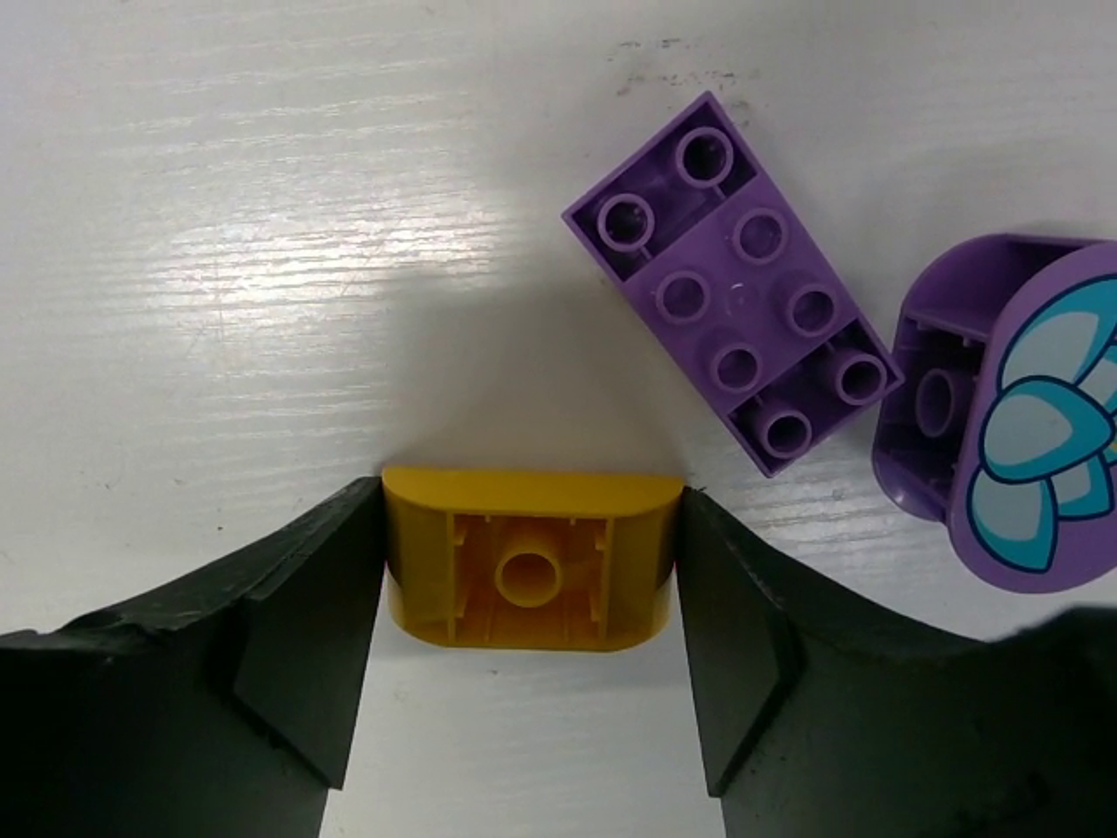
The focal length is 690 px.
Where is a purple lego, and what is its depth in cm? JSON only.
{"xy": [692, 231], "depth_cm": 11.6}
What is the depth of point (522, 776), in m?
0.175
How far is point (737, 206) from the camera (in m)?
0.115
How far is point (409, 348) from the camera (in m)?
0.141
